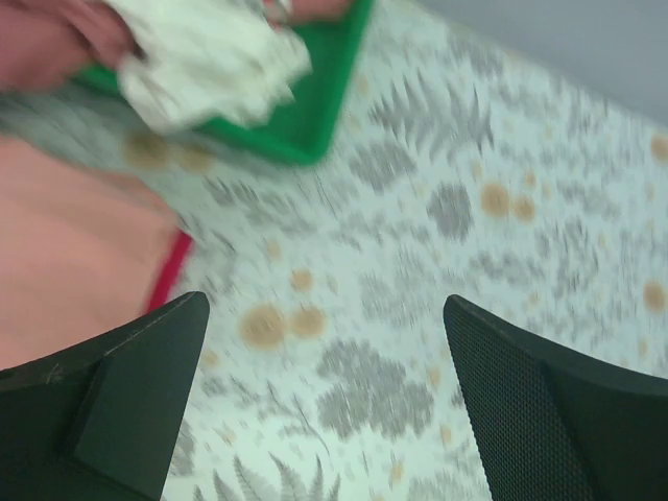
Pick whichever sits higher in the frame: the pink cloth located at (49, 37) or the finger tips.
the pink cloth located at (49, 37)
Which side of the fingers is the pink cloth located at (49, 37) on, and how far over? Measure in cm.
17.5cm to the left
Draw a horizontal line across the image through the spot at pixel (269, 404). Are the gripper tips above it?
yes
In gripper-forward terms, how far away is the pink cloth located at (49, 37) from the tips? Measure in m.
0.187m
